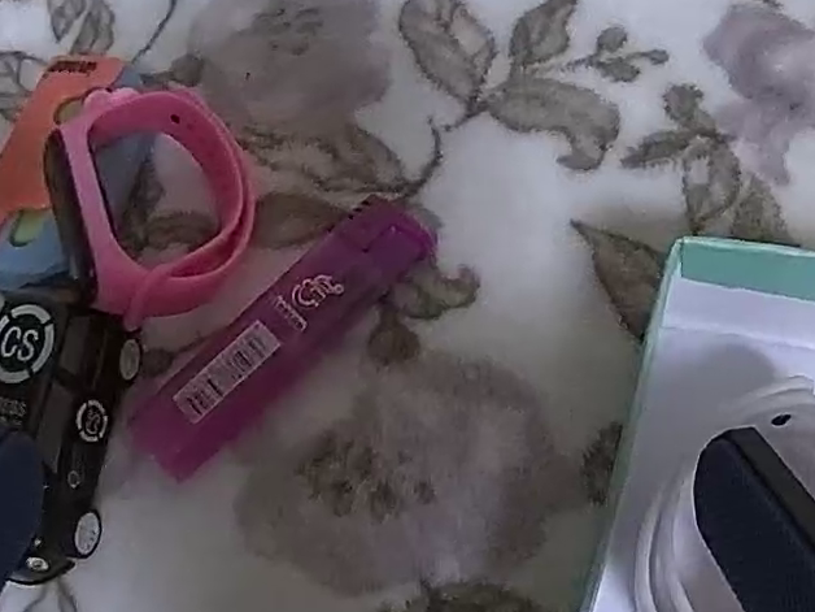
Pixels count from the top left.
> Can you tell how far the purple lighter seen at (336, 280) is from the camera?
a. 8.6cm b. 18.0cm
b.
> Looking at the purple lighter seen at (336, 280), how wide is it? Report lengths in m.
0.020m
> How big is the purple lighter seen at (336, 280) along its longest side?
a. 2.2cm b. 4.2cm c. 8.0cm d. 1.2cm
c.
